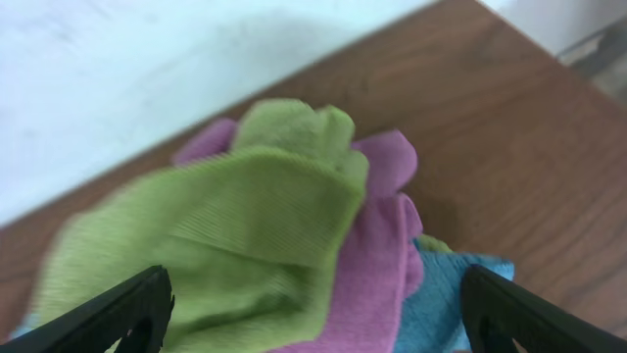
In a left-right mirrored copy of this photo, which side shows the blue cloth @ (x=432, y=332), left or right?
left
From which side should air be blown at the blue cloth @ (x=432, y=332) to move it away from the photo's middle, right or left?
left
